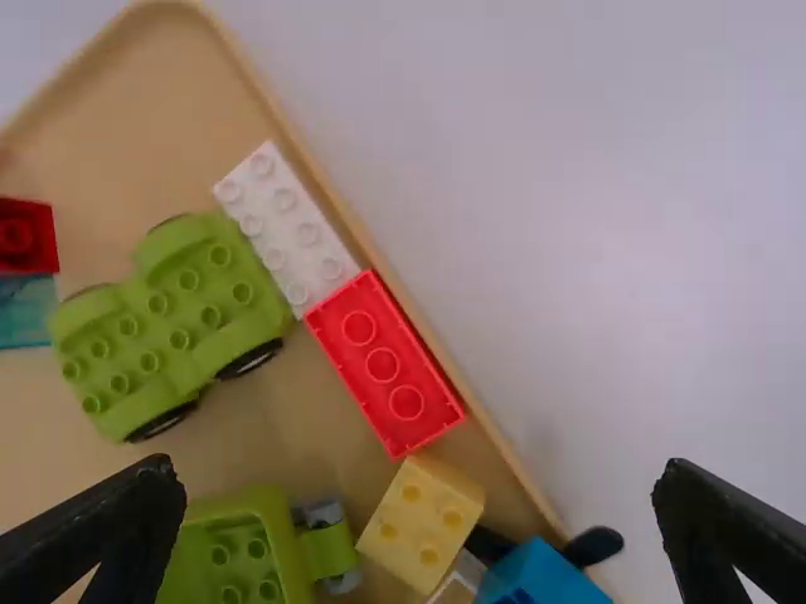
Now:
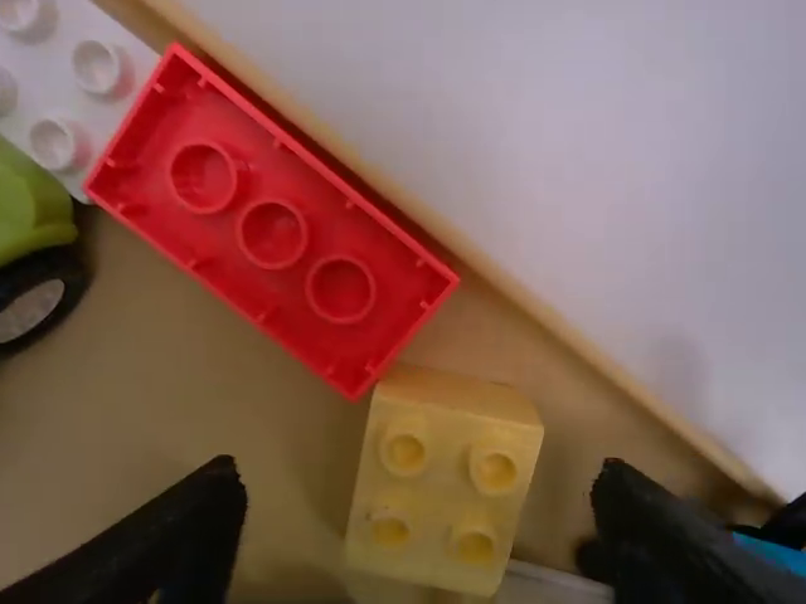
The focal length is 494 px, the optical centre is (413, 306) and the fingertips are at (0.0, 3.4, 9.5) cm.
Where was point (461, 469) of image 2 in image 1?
[435, 512]
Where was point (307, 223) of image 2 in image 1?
[400, 366]
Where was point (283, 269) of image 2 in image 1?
[382, 384]
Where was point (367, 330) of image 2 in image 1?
[412, 427]
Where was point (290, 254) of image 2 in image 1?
[387, 378]
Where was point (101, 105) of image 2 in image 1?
[326, 282]
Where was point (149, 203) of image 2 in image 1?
[329, 331]
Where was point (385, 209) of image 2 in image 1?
[440, 371]
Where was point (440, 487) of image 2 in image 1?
[422, 517]
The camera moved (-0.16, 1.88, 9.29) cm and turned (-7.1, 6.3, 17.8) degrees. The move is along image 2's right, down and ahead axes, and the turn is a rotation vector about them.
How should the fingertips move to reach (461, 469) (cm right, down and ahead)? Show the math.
In image 1: (435, 512)
Lens distortion: small
Corrected for the turn = (435, 512) rotated by (7.1, -6.3, -17.8) degrees = (432, 436)
Disparity in y = 436 − 469 = -33 px
Pixels from centre = 436 − 306 = 130 px
Depth = (focal length × move down − pixels from centre × move ahead) ÷ disparity = (494 × 1.88 − 130 × 9.29) ÷ (-33) = (928.72 − 1207.7) ÷ (-33) = -278.98 ÷ (-33) = 8.5 cm
Right of the camera = (x − centre x) × depth ÷ focal length = (461 − 413) × 8.5 ÷ 494 = 0.8 cm
Down from the camera = (y − centre y) × depth ÷ focal length = (469 − 306) × 8.5 ÷ 494 = 2.8 cm
From the fingertips = (right, down, depth) − fingertips = (0.8, 2.8, 8.5) − (0.0, 3.4, 9.5) = (0.8, -0.6, -1.0) cm
Between the fingers? yes
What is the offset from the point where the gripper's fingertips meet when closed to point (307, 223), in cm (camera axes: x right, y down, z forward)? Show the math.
In image 1: (400, 366)
Lens distortion: small
Corrected for the turn = (400, 366) rotated by (7.1, -6.3, -17.8) degrees = (356, 315)
Disparity in y = 315 − 223 = 92 px
Pixels from centre = 315 − 306 = 9 px
Depth = (focal length × move down − pixels from centre × move ahead) ÷ disparity = (494 × 1.88 − 9 × 9.29) ÷ 92 = (928.72 − 83.61) ÷ 92 = 845.11 ÷ 92 = 9.2 cm
Right of the camera = (x − centre x) × depth ÷ focal length = (307 − 413) × 9.2 ÷ 494 = -2.0 cm
Down from the camera = (y − centre y) × depth ÷ focal length = (223 − 306) × 9.2 ÷ 494 = -1.5 cm
From the fingertips = (right, down, depth) − fingertips = (-2.0, -1.5, 9.2) − (0.0, 3.4, 9.5) = (-2.0, -4.9, -0.3) cm
Between the fingers? no
